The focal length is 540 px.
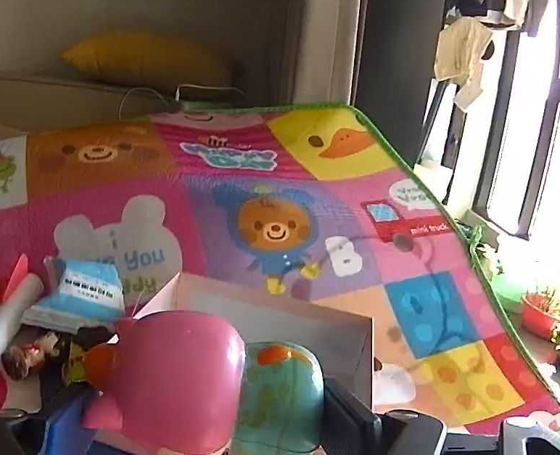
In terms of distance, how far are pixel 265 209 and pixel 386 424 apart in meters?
0.55

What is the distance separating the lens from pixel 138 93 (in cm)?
120.7

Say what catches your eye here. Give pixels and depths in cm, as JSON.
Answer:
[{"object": "blue snack packet", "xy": [84, 289], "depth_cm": 46.4}, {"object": "mat", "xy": [269, 177], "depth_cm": 71.5}, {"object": "pink box", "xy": [342, 344], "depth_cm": 51.4}, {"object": "small doll", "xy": [33, 351], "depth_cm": 40.8}]

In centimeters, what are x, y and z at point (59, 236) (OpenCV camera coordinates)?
(-25.5, 0.9, 59.1)

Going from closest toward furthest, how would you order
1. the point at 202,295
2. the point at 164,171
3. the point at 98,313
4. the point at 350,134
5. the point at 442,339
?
the point at 98,313 < the point at 202,295 < the point at 442,339 < the point at 164,171 < the point at 350,134

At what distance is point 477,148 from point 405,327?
331.9cm

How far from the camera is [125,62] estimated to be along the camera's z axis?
1170 mm

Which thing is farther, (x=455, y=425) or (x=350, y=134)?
(x=350, y=134)

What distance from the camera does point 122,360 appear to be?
12.0 cm

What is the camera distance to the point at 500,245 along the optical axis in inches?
114.00

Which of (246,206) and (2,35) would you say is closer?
(246,206)

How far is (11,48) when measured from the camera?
1330mm

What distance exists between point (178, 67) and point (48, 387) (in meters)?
0.92

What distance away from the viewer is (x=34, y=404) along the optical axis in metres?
0.38

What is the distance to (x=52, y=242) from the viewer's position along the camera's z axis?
1.923ft

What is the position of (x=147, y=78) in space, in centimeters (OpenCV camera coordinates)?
(-29.6, -34.5, 118.2)

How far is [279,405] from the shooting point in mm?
121

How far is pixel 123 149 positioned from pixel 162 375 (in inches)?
24.22
